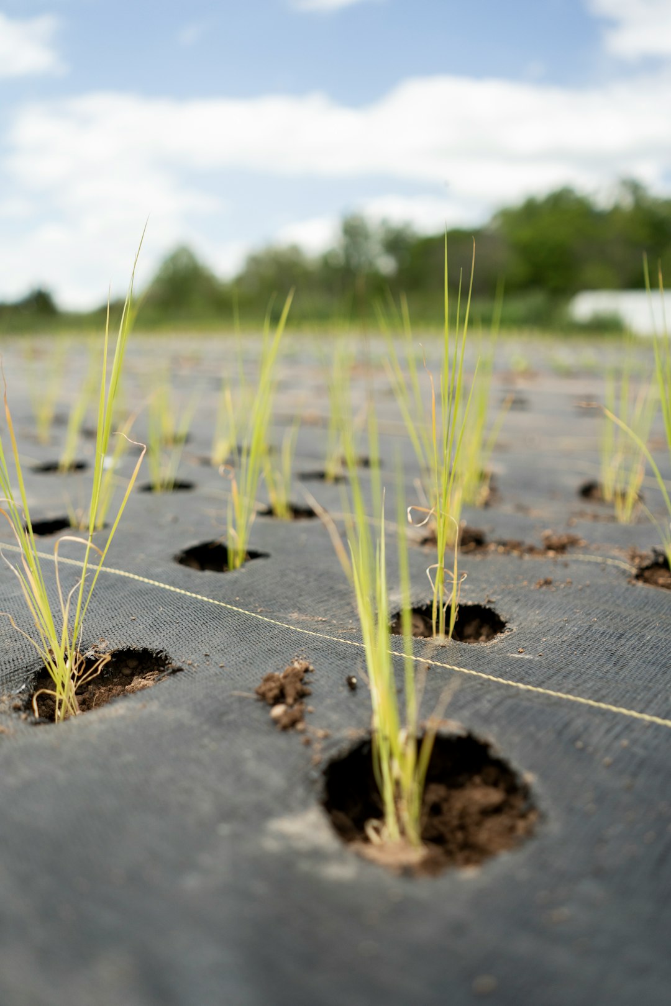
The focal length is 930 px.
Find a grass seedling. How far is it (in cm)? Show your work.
Position in the image: (380, 655)
Edges: (371, 410), (414, 857)
Span in pixels = √((414 − 371)² + (857 − 410)²) = 449 px
Physical span ≈ 21.0 cm
Depth = focal length × physical span / span in pixels = 930 × 21.0 / 449 = 43.5 cm
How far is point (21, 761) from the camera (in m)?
0.45
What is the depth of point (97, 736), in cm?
46.9
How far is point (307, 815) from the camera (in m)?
0.41
